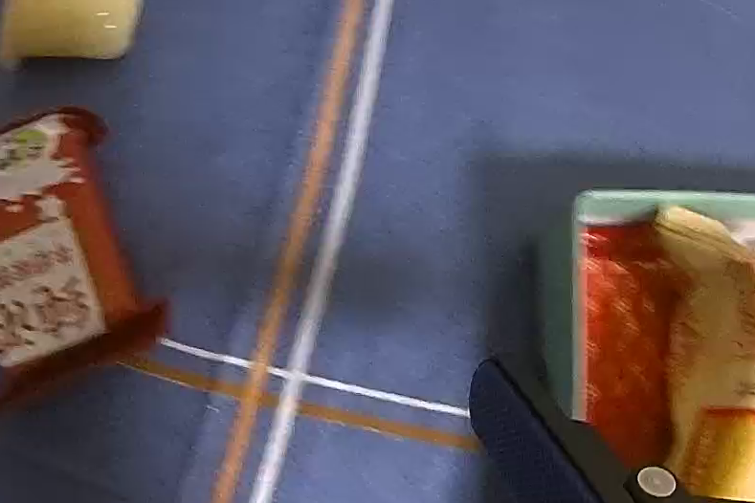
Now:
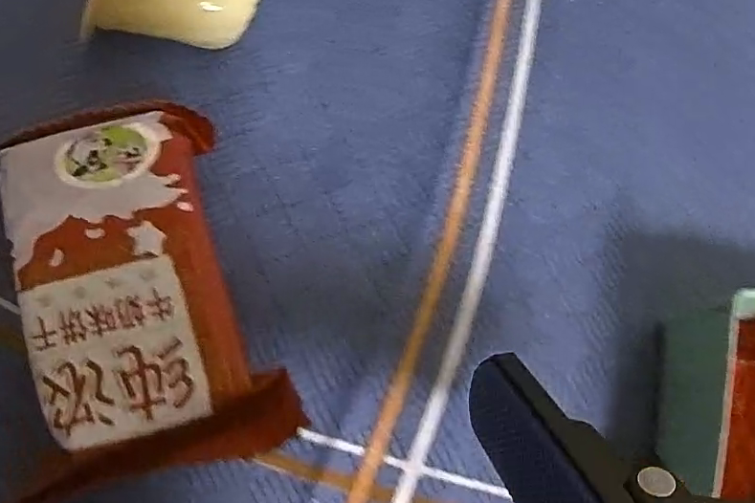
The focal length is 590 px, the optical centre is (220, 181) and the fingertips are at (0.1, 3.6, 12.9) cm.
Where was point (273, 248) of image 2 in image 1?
[163, 208]
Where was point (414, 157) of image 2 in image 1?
[280, 121]
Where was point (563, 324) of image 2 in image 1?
[428, 247]
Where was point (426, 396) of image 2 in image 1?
[300, 315]
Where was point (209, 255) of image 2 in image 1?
[100, 216]
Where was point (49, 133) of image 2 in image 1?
out of view
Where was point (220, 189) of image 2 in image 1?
[121, 168]
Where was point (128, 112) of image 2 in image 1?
[36, 117]
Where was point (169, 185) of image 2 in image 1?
[64, 166]
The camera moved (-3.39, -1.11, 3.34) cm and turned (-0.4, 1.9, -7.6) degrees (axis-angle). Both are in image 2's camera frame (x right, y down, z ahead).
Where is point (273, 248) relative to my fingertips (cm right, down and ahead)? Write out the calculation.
Match in image 1: (163, 208)
Lens distortion: small
With the camera's turn undone = (163, 208) rotated by (0.4, -1.9, 7.6) degrees = (140, 195)
Shift in x = 140 - 273 = -133 px
Pixels from centre = 140 - 220 = -80 px
Depth = (focal length · move right - pixels from centre · move ahead) / shift = (590 · (-3.39) - (-80) · 3.34) / (-133) = (-2000.1 - (-267.2)) / (-133) = -1732.9 / (-133) = 13.0 cm
Right of the camera = (x - centre x) · depth / focal length = (273 - 220) · 13.0 / 590 = 1.2 cm
Down from the camera = (y - centre y) · depth / focal length = (248 - 181) · 13.0 / 590 = 1.5 cm
Offset = (right, down, depth) - fingertips = (1.2, 1.5, 13.0) - (0.1, 3.6, 12.9) = (1.1, -2.1, 0.1) cm
Would closing now pinch that exact spot? no
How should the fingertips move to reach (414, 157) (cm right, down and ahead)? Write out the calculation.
Match in image 1: (280, 121)
Lens distortion: small
With the camera's turn undone = (280, 121) rotated by (0.4, -1.9, 7.6) degrees = (268, 124)
Shift in x = 268 - 414 = -146 px
Pixels from centre = 268 - 220 = 48 px
Depth = (focal length · move right - pixels from centre · move ahead) / shift = (590 · (-3.39) - 48 · 3.34) / (-146) = (-2000.1 - 160.32) / (-146) = -2160.42 / (-146) = 14.8 cm
Right of the camera ≈ 5.1 cm
Down from the camera ≈ -0.6 cm
Offset = (right, down, depth) - fingertips = (5.1, -0.6, 14.8) - (0.1, 3.6, 12.9) = (5.0, -4.2, 1.9) cm
Would closing now pinch that exact spot? no
